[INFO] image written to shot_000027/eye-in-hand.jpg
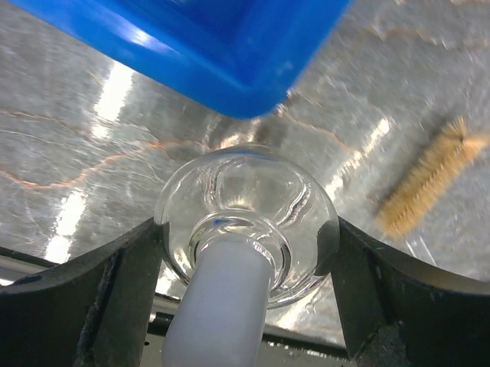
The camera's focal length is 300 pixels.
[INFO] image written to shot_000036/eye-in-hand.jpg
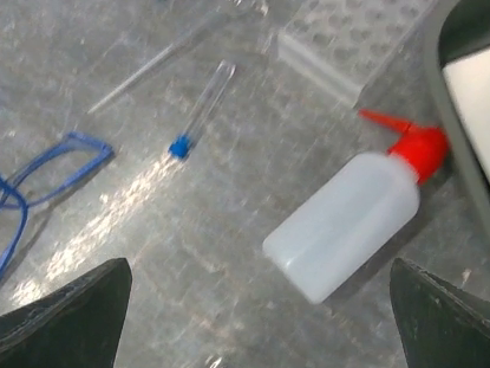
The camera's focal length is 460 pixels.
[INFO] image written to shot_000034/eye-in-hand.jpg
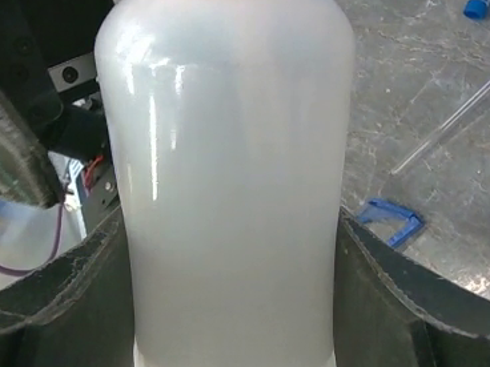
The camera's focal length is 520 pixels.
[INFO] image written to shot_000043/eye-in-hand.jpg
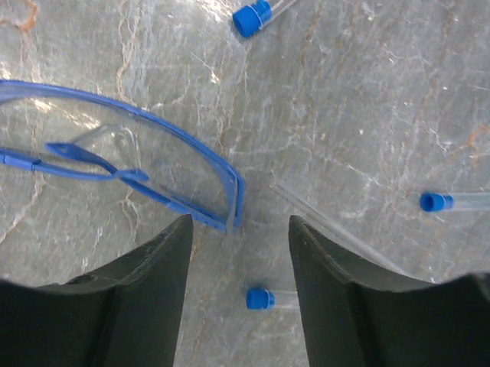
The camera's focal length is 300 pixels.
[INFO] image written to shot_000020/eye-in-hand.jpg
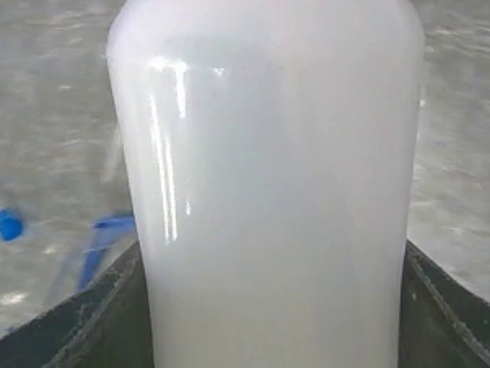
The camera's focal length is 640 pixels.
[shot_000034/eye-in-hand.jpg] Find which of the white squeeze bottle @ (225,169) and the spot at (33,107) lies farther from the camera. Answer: The spot at (33,107).
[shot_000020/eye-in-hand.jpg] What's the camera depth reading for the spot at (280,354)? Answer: ~4.3 in.
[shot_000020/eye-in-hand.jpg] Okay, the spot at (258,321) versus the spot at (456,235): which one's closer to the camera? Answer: The spot at (258,321).
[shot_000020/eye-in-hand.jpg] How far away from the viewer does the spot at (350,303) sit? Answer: ~4.3 in.
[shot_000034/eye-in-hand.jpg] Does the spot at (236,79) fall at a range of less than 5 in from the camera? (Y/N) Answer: Y.
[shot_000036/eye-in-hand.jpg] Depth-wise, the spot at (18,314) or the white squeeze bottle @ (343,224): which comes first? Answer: The spot at (18,314).
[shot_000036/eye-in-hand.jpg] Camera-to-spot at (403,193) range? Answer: ~12.1 in.
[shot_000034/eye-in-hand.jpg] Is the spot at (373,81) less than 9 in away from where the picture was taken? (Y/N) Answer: N.
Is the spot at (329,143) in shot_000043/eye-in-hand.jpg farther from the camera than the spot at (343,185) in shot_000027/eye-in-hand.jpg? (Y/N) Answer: N.
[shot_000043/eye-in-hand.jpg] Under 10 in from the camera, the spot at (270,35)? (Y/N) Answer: Y.
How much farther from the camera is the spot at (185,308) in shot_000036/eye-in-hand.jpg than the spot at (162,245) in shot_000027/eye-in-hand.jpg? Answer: 8.8 in.
